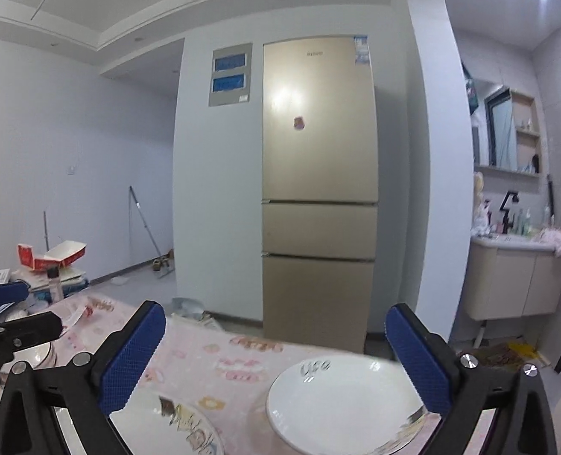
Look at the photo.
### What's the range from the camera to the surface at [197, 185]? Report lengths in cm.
186.9 centimetres or so.

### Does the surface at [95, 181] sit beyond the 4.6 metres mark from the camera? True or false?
false

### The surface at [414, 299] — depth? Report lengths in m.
Roughly 1.185 metres from the viewpoint.

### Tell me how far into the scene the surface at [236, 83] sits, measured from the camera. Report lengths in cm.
It's roughly 167.8 centimetres from the lens.

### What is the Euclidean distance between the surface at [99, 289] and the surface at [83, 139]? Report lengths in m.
approx 1.606 metres

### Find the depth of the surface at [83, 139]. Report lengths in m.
It's about 2.052 metres away.

